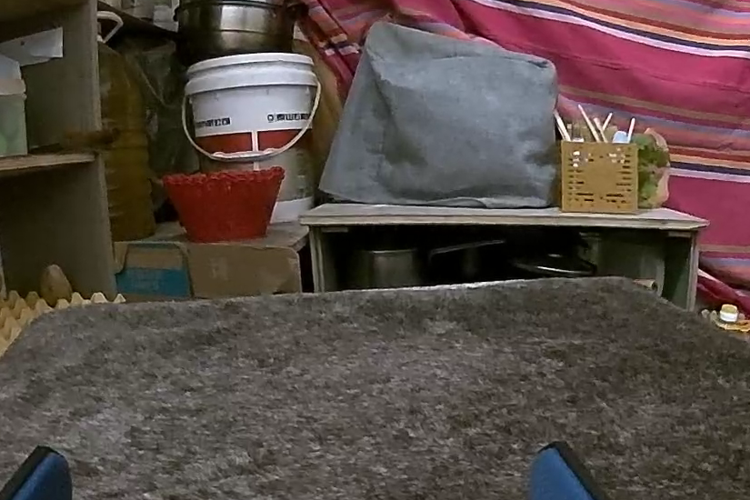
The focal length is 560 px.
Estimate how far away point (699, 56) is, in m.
1.074
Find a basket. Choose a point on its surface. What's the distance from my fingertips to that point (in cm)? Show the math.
Where the fingertips would meet: pixel (296, 442), depth ≈ 13.1 cm
Basket: pixel (218, 205), depth ≈ 99.7 cm
Ahead = object depth - fingertip depth = 99.7 - 13.1 = 86.6 cm
Right of the fingertips ≈ -14.1 cm
Down from the fingertips ≈ -19.6 cm
Total distance = √(ahead² + right² + down²) = √(86.6² + (-14.1)² + (-19.6)²) = 89.9 cm
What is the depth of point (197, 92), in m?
1.184
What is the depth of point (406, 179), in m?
1.115
